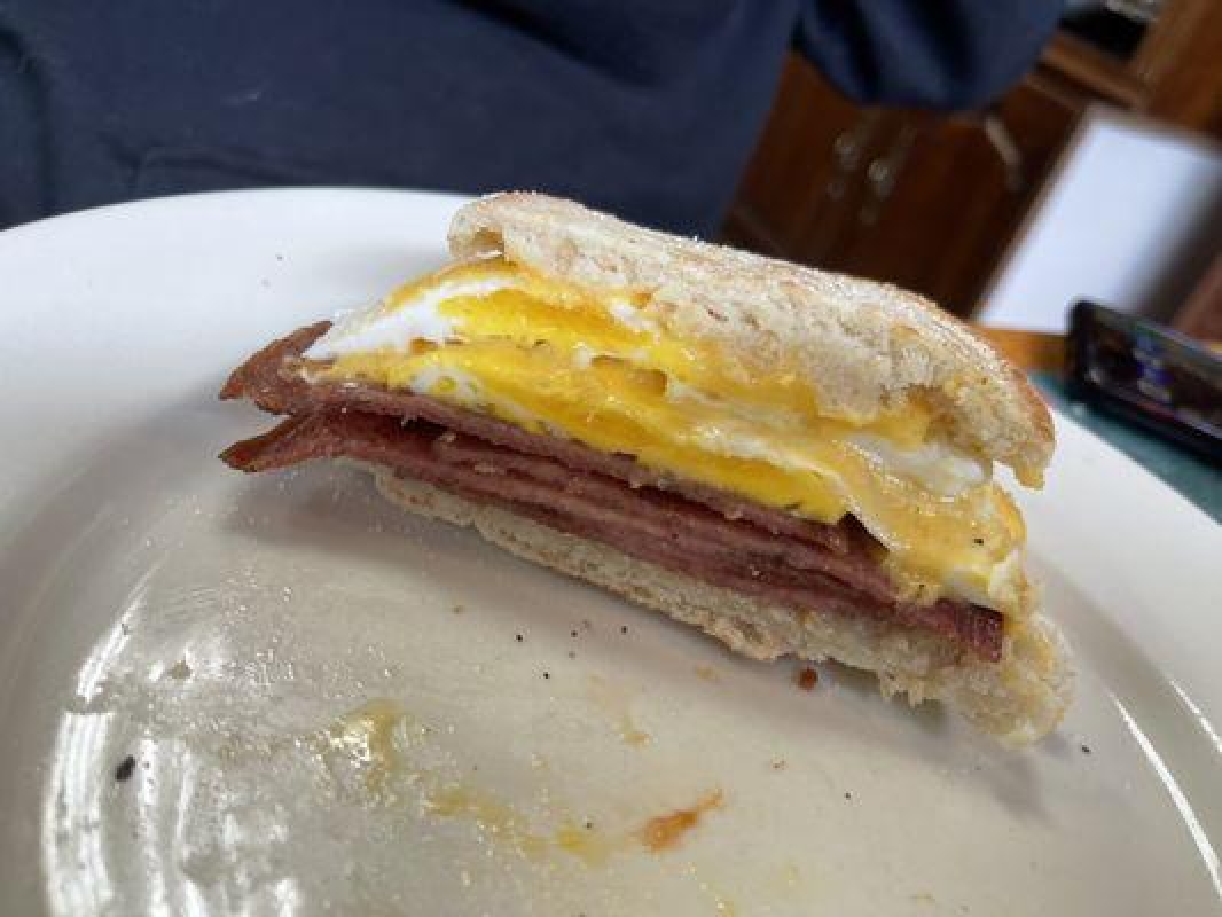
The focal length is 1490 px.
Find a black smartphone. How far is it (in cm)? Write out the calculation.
Pixel: (1147, 377)
Endpoints: (1071, 326), (1220, 425)
Span in the image = √((1220 − 1071)² + (425 − 326)²) = 179 px
True span ≈ 4.5 cm
Distance = focal length × true span / span in the image = 1490 × 4.5 / 179 = 37.5 cm
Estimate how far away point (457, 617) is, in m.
0.278
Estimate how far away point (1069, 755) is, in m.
0.283
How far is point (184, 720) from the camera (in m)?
0.246
